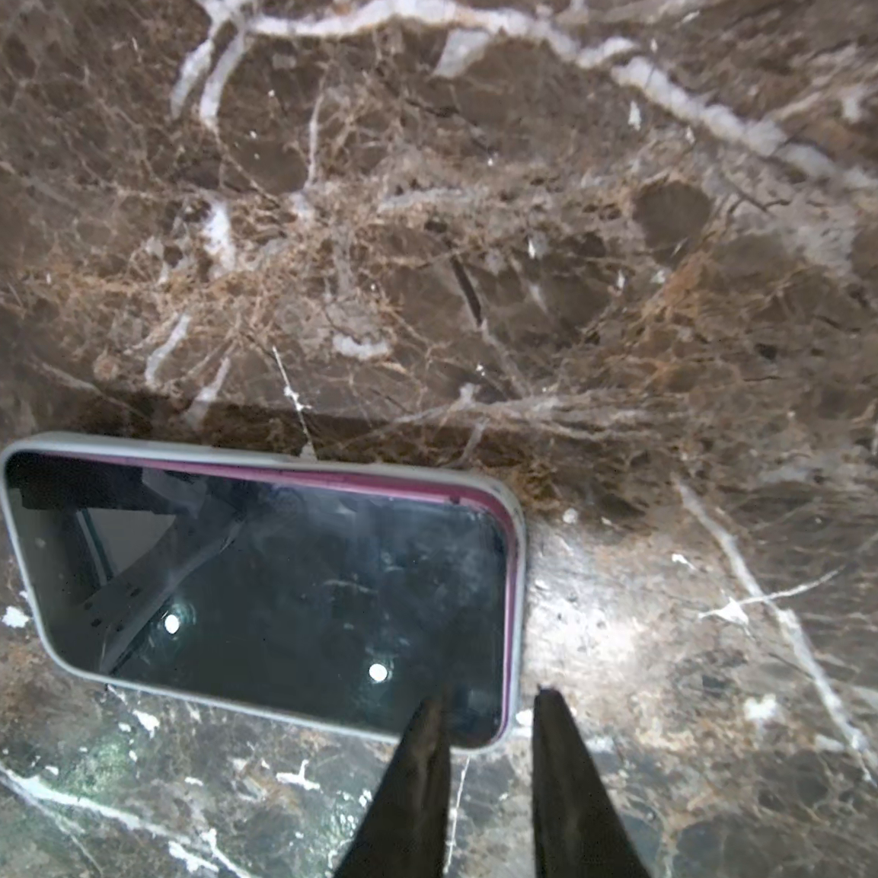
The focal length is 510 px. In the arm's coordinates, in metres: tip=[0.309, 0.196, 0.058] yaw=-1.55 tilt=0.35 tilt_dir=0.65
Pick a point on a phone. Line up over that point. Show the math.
Phone: at (311, 593)
Going straight down, the gripper lands at: (513, 620)
Offset right in the picture ≈ -0.056 m
Offset up in the picture ≈ 0.000 m
Picture right, in the arm's axes = (cos(yaw), sin(yaw)) = (cos(-1.55), sin(-1.55)) = (0.021, -1.000)
Picture up, in the arm's axes = (-sin(yaw), cos(yaw)) = (1.000, 0.021)
Move = offset right × picture right + offset up × picture up = -0.056 × (0.021, -1.000) + 0.000 × (1.000, 0.021) = (-0.001, 0.056) m
New position = tip + move = (0.309, 0.196) + (-0.001, 0.056) = (0.308, 0.252) m
Distance to move = √((-0.001)² + 0.056²) = 0.056 m
Lined up already (within 0.02 m)? 0.056 ≥ 0.02, so no
